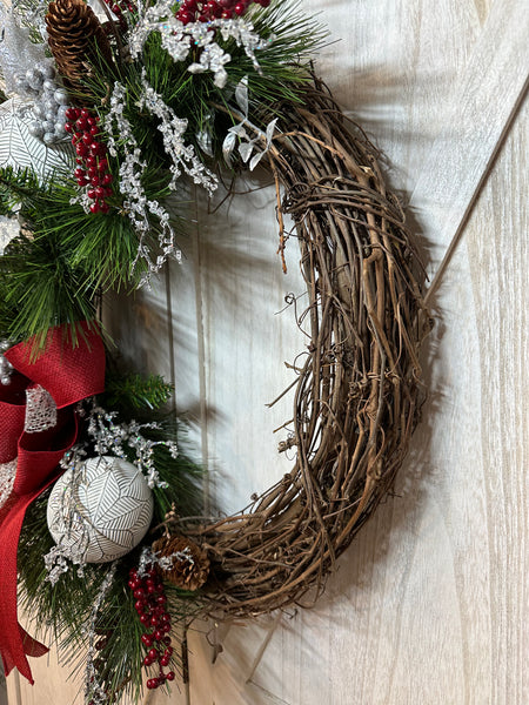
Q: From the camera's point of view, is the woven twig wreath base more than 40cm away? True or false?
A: True
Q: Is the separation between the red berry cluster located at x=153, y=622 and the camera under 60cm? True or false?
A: False
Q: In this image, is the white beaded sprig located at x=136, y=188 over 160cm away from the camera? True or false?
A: False
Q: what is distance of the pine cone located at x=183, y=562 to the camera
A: 91.4cm
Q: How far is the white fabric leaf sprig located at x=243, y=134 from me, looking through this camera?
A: 80.2cm
